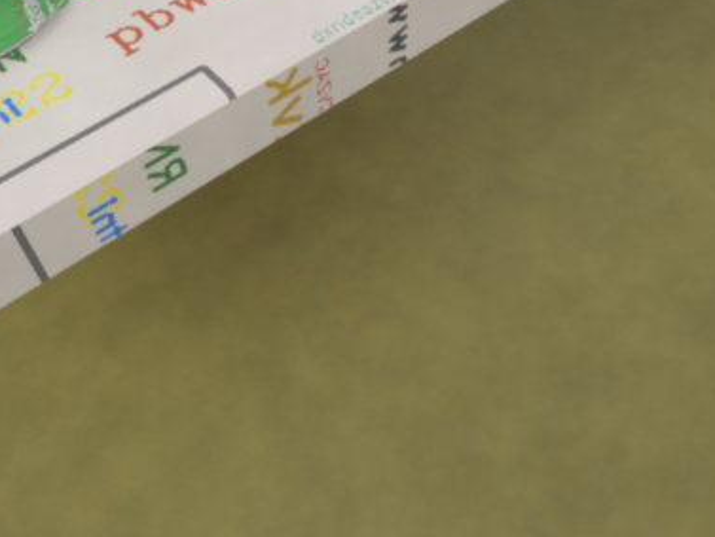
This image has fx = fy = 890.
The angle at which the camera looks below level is 55°.
